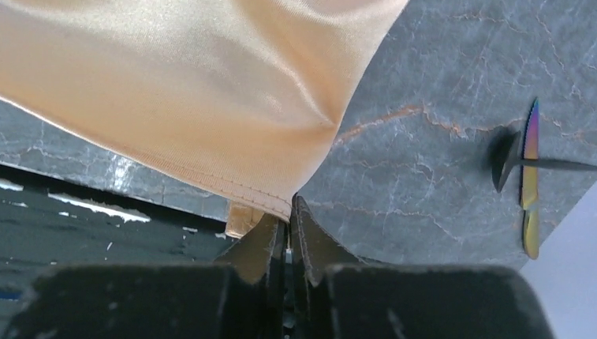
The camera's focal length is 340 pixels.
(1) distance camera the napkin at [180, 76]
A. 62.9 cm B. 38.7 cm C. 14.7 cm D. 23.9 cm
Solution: C
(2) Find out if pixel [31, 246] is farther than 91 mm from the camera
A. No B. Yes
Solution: B
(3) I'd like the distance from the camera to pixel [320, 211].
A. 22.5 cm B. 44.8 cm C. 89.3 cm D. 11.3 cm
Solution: A
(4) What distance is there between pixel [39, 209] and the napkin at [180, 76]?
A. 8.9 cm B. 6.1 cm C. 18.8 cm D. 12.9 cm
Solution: A
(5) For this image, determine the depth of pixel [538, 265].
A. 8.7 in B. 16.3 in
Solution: B
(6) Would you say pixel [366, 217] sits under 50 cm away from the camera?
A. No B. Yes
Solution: B
